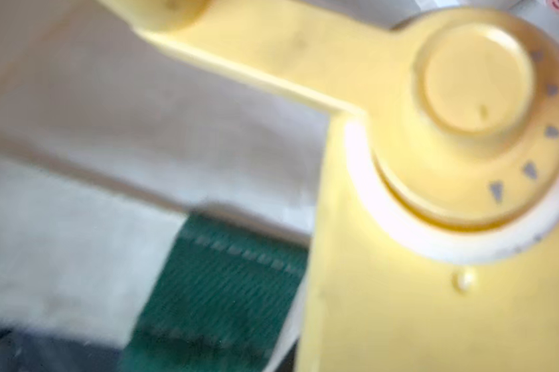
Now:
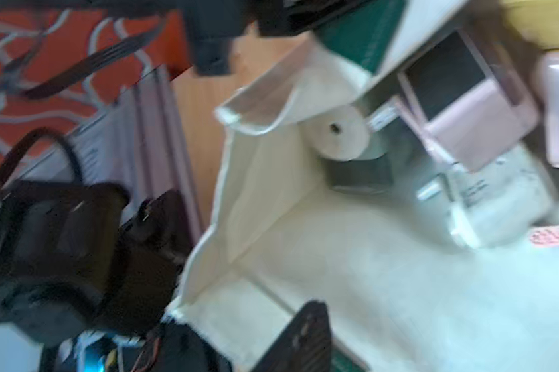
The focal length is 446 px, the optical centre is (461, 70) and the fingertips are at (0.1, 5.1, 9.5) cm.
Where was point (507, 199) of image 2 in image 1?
out of view
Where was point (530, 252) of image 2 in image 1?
[551, 21]
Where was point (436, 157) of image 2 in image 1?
out of view
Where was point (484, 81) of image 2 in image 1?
out of view
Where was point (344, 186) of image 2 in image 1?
out of view
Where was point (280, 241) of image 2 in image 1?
[77, 62]
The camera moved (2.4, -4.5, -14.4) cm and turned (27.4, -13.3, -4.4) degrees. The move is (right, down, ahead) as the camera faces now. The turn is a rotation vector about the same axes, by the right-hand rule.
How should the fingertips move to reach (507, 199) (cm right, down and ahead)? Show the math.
Same point in image 1: out of view, so can't triangulate
Depth by eye ≈ 30.3 cm
Right of the camera ≈ 3.2 cm
Down from the camera ≈ 8.2 cm
Offset = (right, down, depth) - fingertips = (3.2, 8.2, 30.3) - (0.1, 5.1, 9.5) = (3.1, 3.1, 20.8) cm
Between the fingers? no
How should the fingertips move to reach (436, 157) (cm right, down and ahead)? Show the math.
Same point in image 1: out of view, so can't triangulate
Depth by eye ≈ 28.3 cm
Right of the camera ≈ -1.6 cm
Down from the camera ≈ 5.2 cm
Offset = (right, down, depth) - fingertips = (-1.6, 5.2, 28.3) - (0.1, 5.1, 9.5) = (-1.7, 0.1, 18.8) cm
Between the fingers? no
